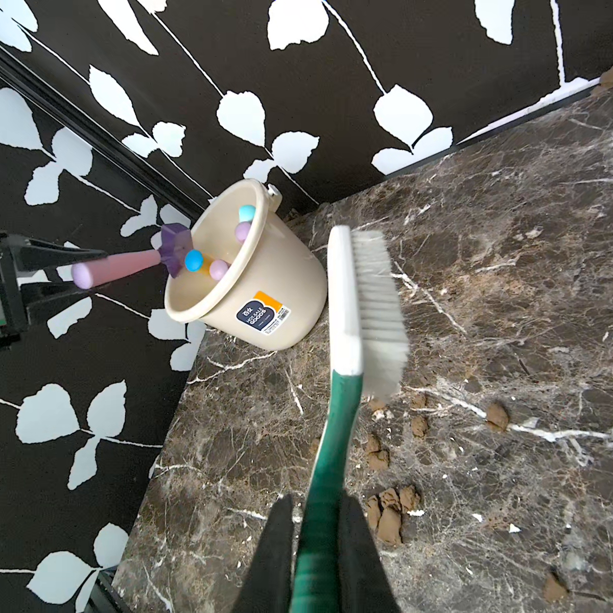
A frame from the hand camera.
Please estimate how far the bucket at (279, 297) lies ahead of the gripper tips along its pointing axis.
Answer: About 36.7 cm
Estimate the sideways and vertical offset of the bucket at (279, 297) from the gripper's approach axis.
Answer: Left: 4.9 cm; down: 10.2 cm
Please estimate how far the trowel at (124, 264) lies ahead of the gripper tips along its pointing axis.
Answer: About 27.6 cm
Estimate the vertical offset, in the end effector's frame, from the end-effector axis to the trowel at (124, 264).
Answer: Down: 2.8 cm
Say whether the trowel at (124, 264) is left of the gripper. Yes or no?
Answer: Yes
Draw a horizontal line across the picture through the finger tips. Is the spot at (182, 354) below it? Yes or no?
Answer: No
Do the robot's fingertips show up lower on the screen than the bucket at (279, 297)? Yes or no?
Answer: Yes
